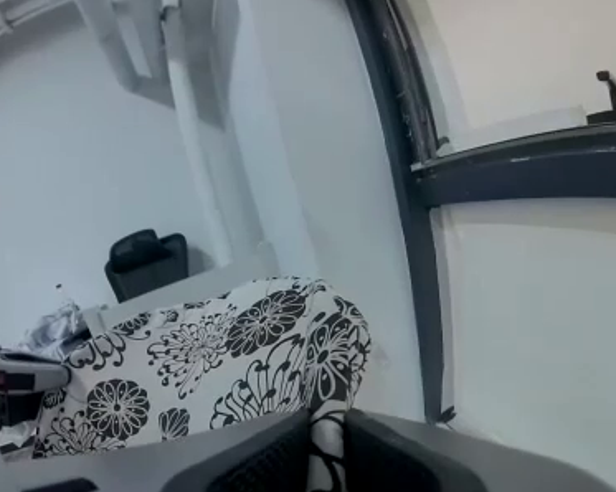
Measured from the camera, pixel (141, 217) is 130.3 centimetres away.
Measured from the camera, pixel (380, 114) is 56.6 centimetres away.
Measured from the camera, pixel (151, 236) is 121.6 centimetres away.
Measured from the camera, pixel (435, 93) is 45.9 centimetres away.
